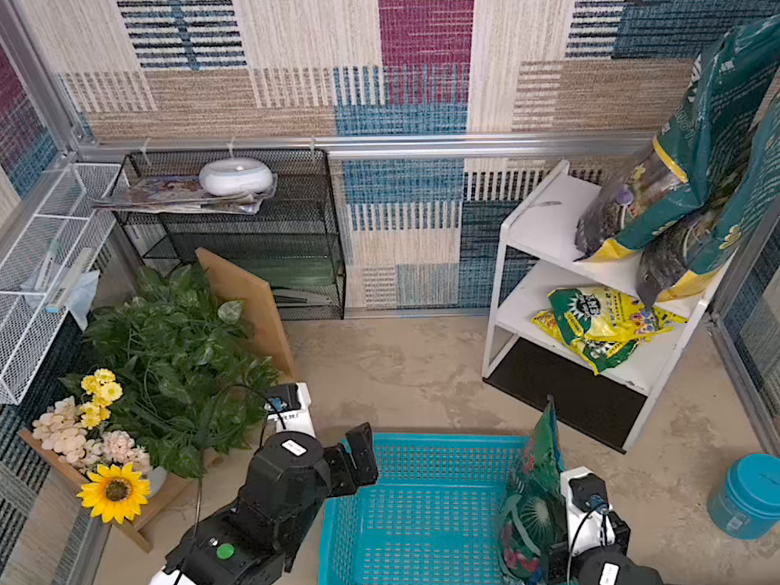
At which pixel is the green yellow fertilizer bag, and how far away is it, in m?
(603, 327), 0.898 m
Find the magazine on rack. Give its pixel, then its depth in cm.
(180, 193), 91.2 cm
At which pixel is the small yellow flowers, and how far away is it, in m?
(103, 387), 0.712 m
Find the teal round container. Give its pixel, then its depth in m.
(760, 493), 0.837 m
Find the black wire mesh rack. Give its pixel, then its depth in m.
(291, 242), 1.128 m
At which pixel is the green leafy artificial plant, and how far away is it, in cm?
(179, 357), 82.7 cm
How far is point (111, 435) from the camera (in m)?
0.769
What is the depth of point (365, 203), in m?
1.070
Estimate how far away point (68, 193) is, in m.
0.903
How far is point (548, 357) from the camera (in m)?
0.948
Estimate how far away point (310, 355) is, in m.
1.171
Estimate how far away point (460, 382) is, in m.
1.118
